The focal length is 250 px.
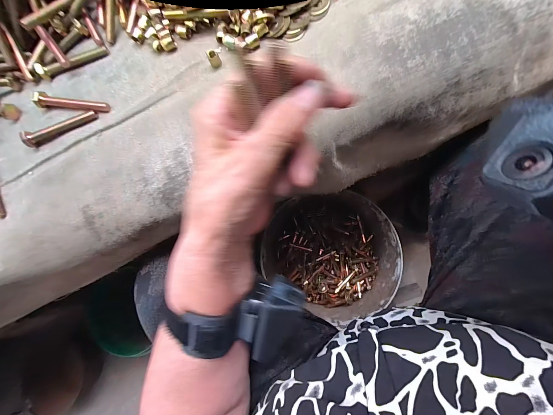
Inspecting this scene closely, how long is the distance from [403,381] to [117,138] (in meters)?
0.30

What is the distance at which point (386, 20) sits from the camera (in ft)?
0.68

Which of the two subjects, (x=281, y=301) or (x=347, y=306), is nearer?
(x=281, y=301)

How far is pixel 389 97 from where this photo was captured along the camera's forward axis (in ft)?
0.67

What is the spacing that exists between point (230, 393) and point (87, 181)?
212 millimetres

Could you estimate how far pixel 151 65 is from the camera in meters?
0.23

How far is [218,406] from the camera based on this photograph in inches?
7.82

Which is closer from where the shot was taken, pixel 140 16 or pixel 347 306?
pixel 140 16

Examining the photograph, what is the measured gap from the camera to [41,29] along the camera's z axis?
231 mm

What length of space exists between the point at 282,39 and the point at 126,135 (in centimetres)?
15.9

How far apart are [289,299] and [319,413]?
0.09 metres

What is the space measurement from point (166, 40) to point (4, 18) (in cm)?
15.0

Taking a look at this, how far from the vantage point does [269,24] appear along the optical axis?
223mm

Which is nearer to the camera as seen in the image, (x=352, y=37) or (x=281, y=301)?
(x=281, y=301)

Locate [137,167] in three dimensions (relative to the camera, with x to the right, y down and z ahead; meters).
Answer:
(-0.117, -0.034, 0.215)

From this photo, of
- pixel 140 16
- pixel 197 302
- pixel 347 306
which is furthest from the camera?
pixel 347 306

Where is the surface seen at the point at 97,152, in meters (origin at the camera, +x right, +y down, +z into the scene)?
(-0.152, -0.047, 0.217)

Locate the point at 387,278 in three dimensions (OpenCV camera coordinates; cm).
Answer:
(21.0, 13.5, 48.2)

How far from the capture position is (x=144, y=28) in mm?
231

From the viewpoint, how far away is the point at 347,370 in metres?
0.22

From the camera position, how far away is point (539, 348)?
16.7 cm

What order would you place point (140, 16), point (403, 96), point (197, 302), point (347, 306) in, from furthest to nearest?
point (347, 306), point (140, 16), point (403, 96), point (197, 302)

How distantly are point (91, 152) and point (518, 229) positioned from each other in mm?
383
